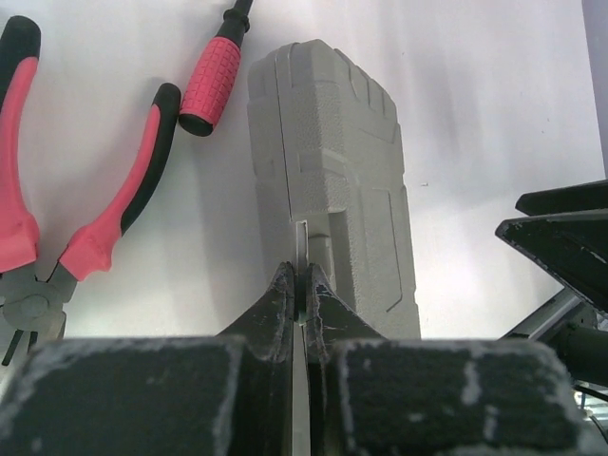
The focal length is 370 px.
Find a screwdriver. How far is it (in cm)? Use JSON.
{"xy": [214, 75], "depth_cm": 20.0}
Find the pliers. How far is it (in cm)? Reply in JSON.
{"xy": [32, 308], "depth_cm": 15.2}
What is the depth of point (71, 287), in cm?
16.1
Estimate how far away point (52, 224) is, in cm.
17.1
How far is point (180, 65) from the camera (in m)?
0.208
